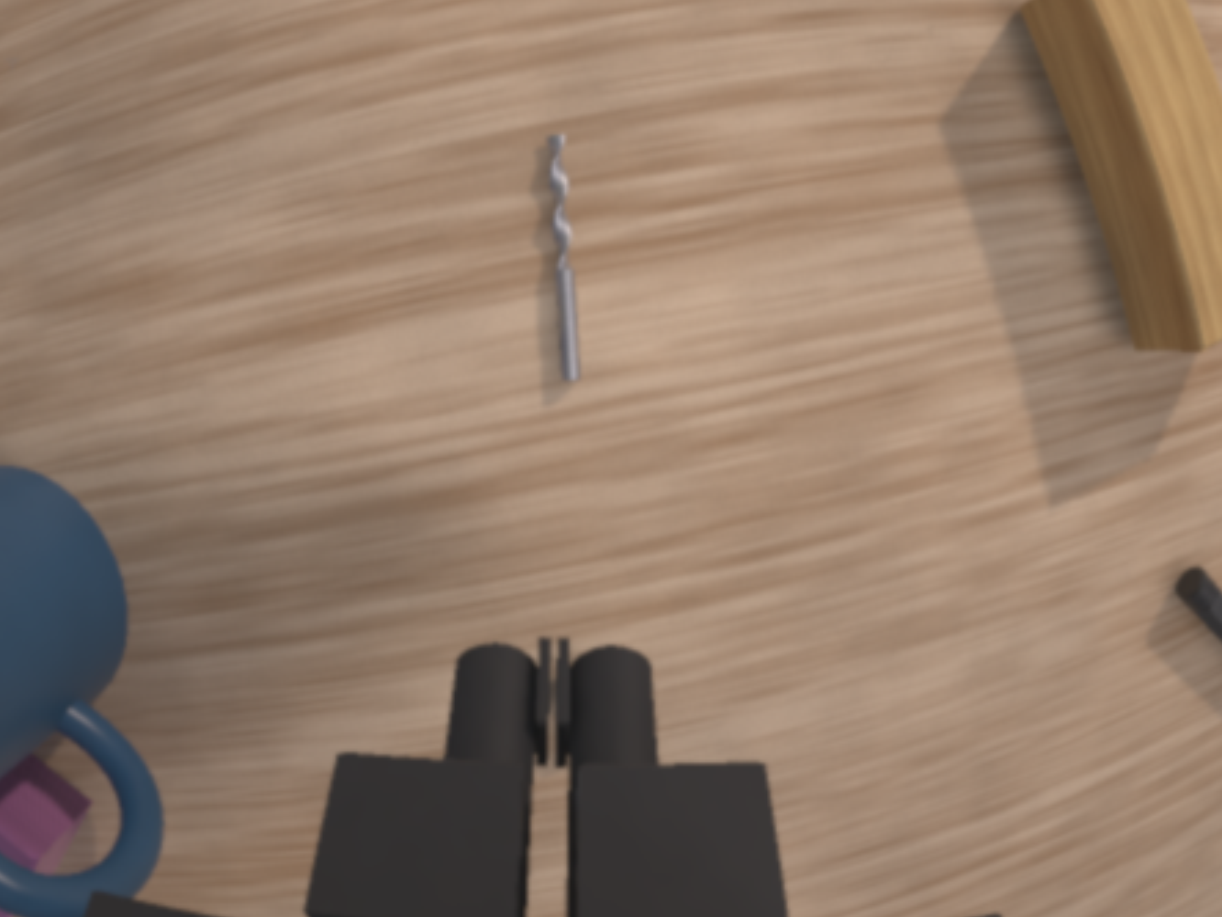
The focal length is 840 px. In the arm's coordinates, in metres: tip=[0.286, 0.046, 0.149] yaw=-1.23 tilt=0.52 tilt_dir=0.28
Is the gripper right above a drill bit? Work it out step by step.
Drill bit: pixel (565, 268)
Spot straight below the gripper: (546, 552)
Offset right in the picture ≈ 0.004 m
Offset up in the picture ≈ 0.061 m
Picture right, in the arm's axes = (cos(yaw), sin(yaw)) = (cos(-1.23), sin(-1.23)) = (0.334, -0.942)
Picture up, in the arm's axes = (-sin(yaw), cos(yaw)) = (0.942, 0.334)
Move = offset right * picture right + offset up * picture up = 0.004 * (0.334, -0.942) + 0.061 * (0.942, 0.334) = (0.059, 0.017) m
Goal = tip + move = (0.286, 0.046) + (0.059, 0.017) = (0.345, 0.063) m
Length of the move = sqrt(0.059^2 + 0.017^2) = 0.061 m
Lined up (within 0.02 m)? 0.061 >= 0.02, so no
